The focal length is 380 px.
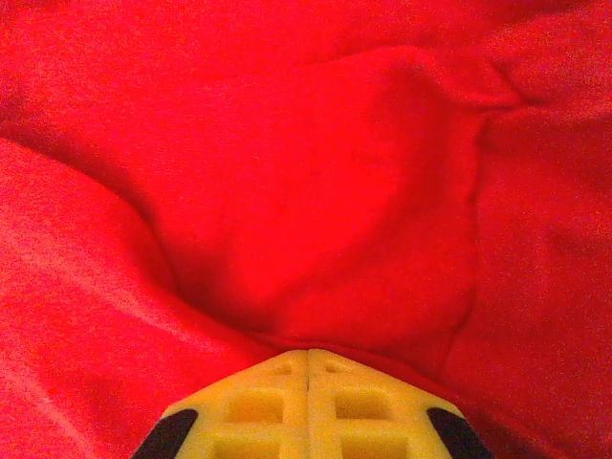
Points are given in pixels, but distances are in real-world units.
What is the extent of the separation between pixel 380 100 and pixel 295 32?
0.087 ft

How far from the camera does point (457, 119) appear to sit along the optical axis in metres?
0.087

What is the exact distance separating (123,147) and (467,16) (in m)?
0.089

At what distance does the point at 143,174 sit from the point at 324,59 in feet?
0.175

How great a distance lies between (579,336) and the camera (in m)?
0.080

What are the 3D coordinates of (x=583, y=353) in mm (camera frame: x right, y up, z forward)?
(59, -27, 80)

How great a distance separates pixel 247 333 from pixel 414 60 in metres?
0.078

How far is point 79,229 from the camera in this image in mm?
90

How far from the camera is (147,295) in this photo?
9.1 cm

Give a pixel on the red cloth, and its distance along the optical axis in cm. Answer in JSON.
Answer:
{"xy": [316, 191], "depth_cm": 9.2}

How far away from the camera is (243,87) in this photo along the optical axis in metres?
0.090

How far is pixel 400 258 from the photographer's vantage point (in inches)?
3.52

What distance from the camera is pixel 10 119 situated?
9.9 centimetres

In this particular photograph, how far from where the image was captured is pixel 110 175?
3.78 inches

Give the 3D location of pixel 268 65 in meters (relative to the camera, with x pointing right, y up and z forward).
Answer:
(-0.010, 0.040, 0.092)
